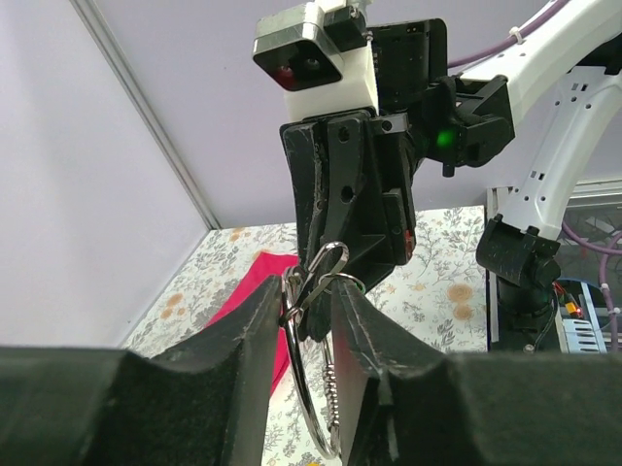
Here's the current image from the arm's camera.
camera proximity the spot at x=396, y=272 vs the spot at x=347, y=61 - the spot at x=347, y=61
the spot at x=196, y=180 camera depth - 101.8 cm
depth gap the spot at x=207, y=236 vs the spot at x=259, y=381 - 95.3 cm
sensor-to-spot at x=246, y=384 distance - 7.2 cm
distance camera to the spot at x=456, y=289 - 61.4 cm
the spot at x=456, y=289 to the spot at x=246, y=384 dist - 59.7 cm
